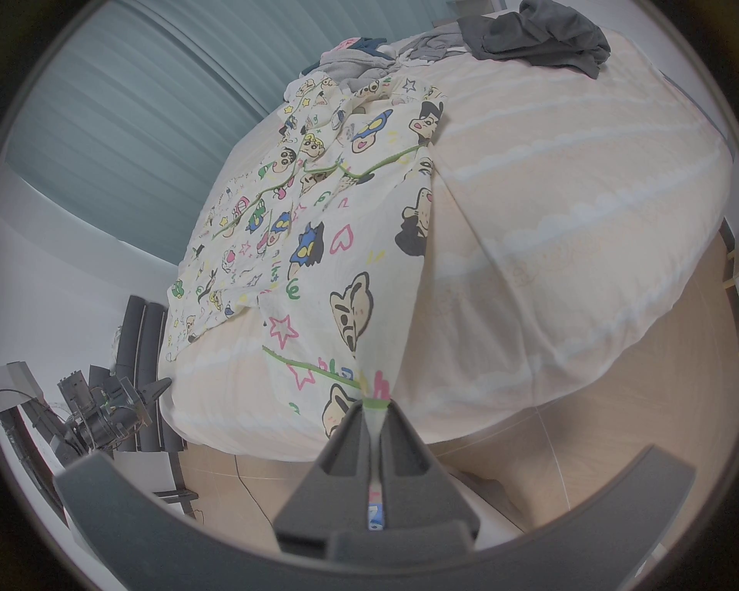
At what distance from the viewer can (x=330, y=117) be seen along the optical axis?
0.828ft

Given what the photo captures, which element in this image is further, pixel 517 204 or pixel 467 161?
pixel 467 161

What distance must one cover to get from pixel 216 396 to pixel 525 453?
0.61m

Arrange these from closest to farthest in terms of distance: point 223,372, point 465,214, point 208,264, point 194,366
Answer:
point 465,214 < point 223,372 < point 194,366 < point 208,264

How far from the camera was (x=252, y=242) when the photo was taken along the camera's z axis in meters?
0.25

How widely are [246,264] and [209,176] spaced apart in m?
1.58

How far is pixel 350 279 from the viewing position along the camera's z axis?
0.359ft

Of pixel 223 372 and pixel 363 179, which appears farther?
pixel 223 372

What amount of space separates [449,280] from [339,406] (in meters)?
0.10

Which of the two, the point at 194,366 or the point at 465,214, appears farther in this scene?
the point at 194,366

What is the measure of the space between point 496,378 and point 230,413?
25.2 cm

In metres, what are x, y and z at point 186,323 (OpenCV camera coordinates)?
(-0.336, 0.051, 0.283)

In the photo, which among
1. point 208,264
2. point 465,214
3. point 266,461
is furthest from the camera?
point 266,461

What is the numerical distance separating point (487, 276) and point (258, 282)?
0.680 feet

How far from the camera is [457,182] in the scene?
13.8 cm

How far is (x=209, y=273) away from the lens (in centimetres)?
28.8

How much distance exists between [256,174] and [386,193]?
1.110 ft

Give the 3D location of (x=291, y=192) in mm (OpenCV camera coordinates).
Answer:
(-105, -139, 241)

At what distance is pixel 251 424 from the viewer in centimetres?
16.1

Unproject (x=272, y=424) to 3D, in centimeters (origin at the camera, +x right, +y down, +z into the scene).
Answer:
(-8.9, 11.8, 15.2)

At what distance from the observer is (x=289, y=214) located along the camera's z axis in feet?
0.73

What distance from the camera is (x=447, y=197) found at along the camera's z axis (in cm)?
13.8

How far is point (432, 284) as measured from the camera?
0.402 ft
